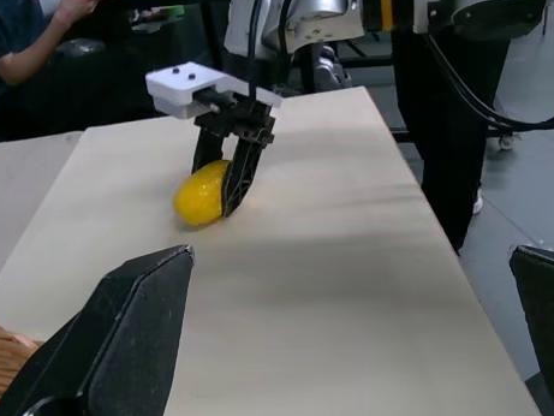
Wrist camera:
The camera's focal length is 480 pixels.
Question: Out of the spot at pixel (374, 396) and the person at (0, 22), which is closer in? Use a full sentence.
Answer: Of the spot at pixel (374, 396) and the person at (0, 22), the lower depth value goes to the spot at pixel (374, 396).

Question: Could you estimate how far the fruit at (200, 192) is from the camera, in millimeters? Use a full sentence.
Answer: The camera sees the fruit at (200, 192) at a depth of 435 millimeters.

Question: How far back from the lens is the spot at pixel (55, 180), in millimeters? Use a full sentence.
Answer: In this image, the depth of the spot at pixel (55, 180) is roughly 586 millimeters.

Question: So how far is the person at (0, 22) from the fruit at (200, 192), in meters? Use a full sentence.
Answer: The 3D distance between the person at (0, 22) and the fruit at (200, 192) comes to 1.291 meters.

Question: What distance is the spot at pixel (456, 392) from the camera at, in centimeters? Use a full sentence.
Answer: The distance from the camera to the spot at pixel (456, 392) is 26.8 centimeters.

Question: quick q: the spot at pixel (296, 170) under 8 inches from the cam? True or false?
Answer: false

